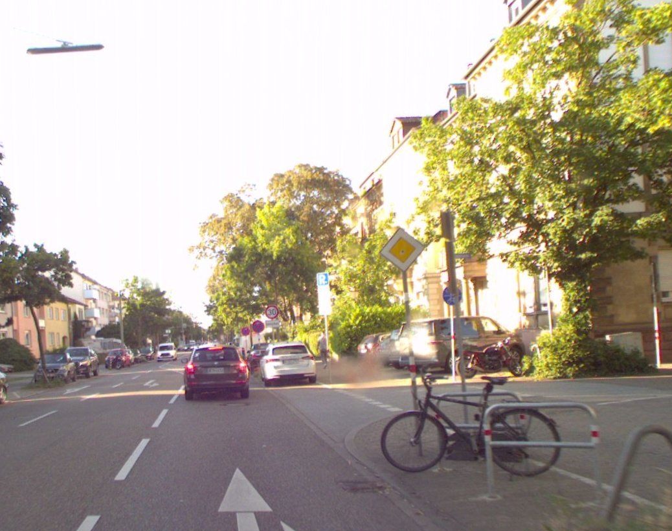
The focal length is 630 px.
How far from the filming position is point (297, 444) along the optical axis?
9084mm

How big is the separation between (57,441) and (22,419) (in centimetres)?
487

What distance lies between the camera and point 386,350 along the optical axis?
28411mm

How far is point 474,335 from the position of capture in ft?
74.8

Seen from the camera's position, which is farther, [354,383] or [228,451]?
[354,383]

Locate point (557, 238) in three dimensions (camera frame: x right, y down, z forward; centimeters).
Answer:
(596, -63, 1951)

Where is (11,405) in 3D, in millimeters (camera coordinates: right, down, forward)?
(-10293, 4322, 18059)

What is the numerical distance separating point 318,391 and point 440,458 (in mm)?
10895

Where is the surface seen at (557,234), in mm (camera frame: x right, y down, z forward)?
(5932, -742, 19362)

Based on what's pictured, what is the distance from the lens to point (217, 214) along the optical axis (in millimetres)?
52239

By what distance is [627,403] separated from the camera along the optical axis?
11.9 m

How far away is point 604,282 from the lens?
23358 mm

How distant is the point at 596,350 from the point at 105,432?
1462 cm

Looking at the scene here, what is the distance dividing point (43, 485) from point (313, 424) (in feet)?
19.0

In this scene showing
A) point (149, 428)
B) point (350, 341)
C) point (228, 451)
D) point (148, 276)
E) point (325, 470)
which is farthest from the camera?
point (148, 276)

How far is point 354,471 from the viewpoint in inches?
288

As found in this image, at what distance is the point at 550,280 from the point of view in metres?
21.0

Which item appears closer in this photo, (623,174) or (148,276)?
(623,174)

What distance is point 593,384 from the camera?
1627 centimetres

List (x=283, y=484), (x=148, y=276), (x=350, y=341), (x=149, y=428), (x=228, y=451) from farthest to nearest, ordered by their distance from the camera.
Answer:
(x=148, y=276), (x=350, y=341), (x=149, y=428), (x=228, y=451), (x=283, y=484)

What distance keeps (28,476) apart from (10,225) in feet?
36.8

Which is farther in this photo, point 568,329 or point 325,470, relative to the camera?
point 568,329

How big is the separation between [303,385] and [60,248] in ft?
52.7
